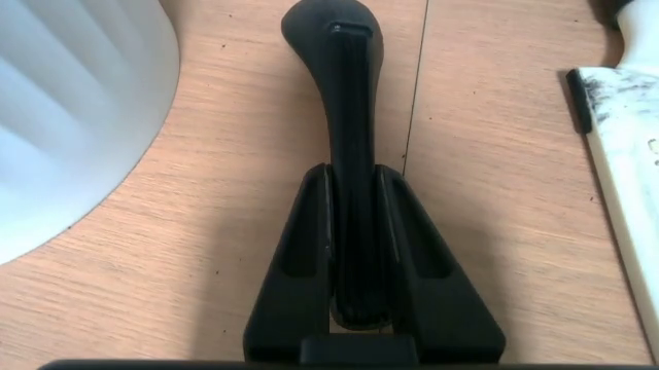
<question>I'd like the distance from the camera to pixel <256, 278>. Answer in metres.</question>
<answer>Approximately 0.150 m.</answer>
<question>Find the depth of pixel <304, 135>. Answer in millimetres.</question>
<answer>Approximately 167 mm.</answer>
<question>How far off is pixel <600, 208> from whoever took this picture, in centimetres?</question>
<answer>Approximately 15.6 cm.</answer>
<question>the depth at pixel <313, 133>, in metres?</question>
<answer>Approximately 0.168 m.</answer>
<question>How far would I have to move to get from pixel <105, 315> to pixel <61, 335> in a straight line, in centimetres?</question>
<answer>Approximately 2.0 cm.</answer>
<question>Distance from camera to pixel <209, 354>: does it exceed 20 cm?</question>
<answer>No.</answer>
